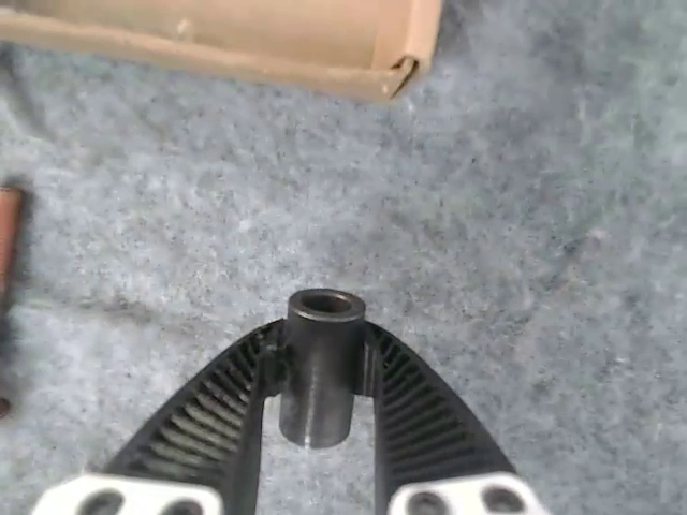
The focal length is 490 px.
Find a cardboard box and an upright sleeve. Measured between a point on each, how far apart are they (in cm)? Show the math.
Cardboard box: at (268, 65), depth ~ 10.6 cm
Upright sleeve: at (323, 377), depth ~ 11.4 cm
Gap in the image plane ~ 7.1 cm
Depth gap = 11.4 - 10.6 = 0.8 cm
Straight-line distance = sqrt(gap in the image plane**2 + depth gap**2) = sqrt(7.1**2 + 0.8**2) = 7.1 cm
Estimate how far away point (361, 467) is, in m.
0.15
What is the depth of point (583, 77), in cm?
13.6
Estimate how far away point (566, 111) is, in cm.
13.7
